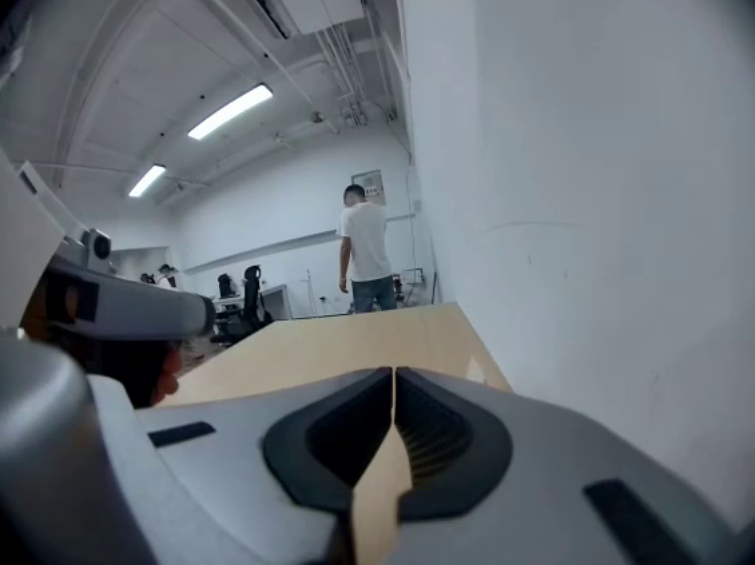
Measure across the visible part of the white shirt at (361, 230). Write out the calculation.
Actual size ≈ 70.4 cm
Edge pixels: (359, 204), (367, 279)
Apparent size = √((367 − 359)² + (279 − 204)²) = 75 px
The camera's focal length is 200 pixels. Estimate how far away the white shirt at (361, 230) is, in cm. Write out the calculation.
Depth = focal length × actual size ÷ apparent size = 200 × 70.4 ÷ 75 = 187.7 cm
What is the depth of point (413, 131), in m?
1.617
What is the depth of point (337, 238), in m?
3.088
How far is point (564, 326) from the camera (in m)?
0.181
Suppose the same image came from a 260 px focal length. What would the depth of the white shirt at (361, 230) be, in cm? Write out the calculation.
Depth = focal length × actual size ÷ apparent size = 260 × 70.4 ÷ 75 = 244.1 cm
